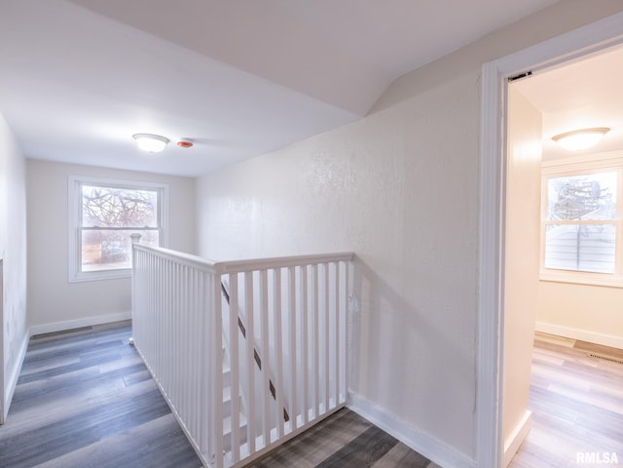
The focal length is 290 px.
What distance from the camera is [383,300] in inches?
72.1

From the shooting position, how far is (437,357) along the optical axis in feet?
5.11

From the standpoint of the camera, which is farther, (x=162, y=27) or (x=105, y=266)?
(x=105, y=266)

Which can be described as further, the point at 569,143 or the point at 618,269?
the point at 618,269

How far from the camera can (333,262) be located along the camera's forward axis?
1945 mm

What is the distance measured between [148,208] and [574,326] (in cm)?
577

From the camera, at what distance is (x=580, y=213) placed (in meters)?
3.42

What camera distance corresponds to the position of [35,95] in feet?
5.45

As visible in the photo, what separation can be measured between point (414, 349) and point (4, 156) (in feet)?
10.1

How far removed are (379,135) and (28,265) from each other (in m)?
4.11

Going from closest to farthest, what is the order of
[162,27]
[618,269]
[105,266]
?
[162,27] < [618,269] < [105,266]

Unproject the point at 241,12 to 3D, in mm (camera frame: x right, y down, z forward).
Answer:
(-295, -940, 1211)

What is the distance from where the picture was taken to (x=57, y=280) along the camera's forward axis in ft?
11.4

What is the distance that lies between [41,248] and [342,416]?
386cm

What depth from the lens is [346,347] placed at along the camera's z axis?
202 centimetres

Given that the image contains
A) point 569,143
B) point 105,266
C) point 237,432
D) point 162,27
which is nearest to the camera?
point 162,27

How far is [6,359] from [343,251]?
2531 mm

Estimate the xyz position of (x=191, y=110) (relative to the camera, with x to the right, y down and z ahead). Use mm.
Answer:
(-806, -825, 1912)

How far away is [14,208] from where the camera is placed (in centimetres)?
244

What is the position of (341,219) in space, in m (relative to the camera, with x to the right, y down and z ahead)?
(0.22, -0.11, 2.13)

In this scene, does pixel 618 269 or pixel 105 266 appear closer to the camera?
pixel 618 269

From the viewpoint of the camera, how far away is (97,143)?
267 cm

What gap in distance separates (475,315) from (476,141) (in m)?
0.86
